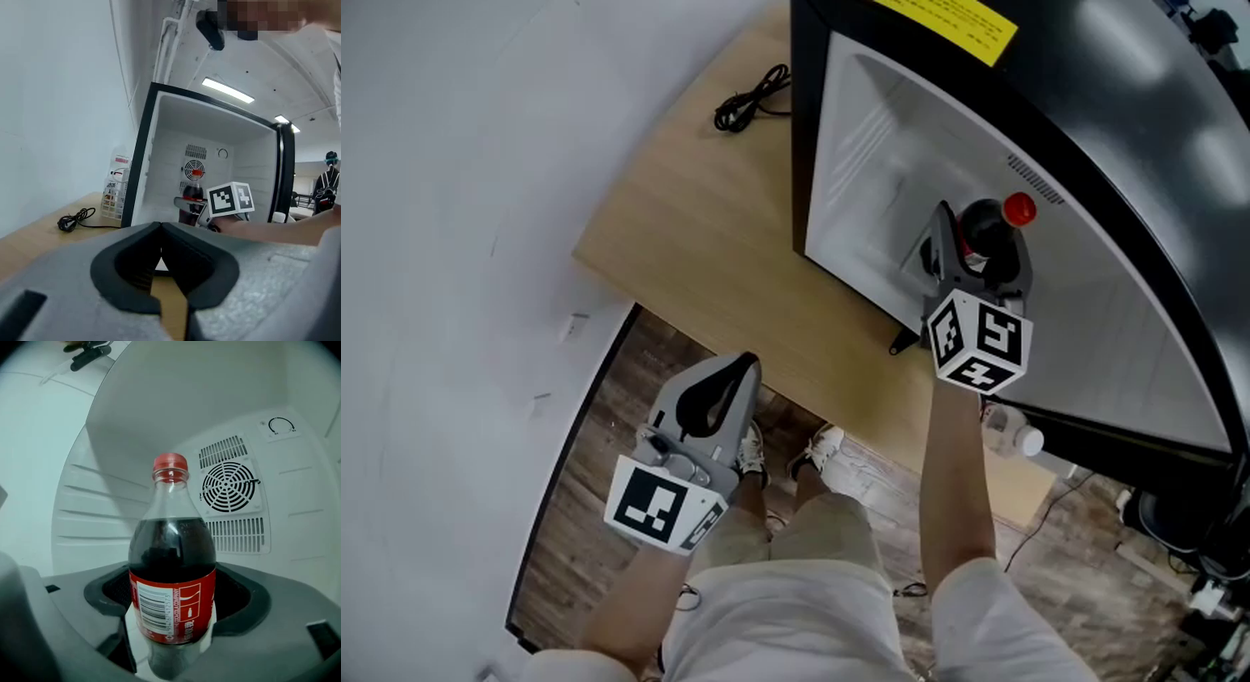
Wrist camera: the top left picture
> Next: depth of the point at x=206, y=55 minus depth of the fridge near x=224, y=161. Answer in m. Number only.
0.955
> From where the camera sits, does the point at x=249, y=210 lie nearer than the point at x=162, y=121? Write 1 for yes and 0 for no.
1
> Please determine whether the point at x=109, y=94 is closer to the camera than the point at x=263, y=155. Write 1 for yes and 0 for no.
0
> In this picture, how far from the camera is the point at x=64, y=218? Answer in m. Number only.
0.340
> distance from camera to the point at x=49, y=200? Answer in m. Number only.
0.482
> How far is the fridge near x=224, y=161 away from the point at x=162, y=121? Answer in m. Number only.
0.309
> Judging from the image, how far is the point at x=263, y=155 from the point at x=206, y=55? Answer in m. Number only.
2.129
